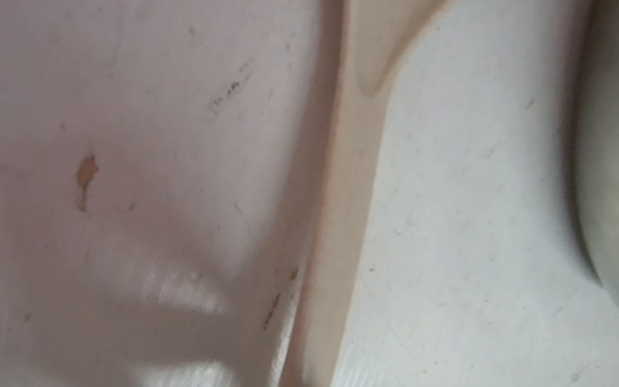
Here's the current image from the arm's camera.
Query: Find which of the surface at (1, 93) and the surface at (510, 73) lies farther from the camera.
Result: surface at (510, 73)
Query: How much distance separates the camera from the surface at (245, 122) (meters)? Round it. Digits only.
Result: 0.09
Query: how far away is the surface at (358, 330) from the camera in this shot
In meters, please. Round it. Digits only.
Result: 0.12
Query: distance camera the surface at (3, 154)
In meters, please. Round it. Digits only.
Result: 0.07
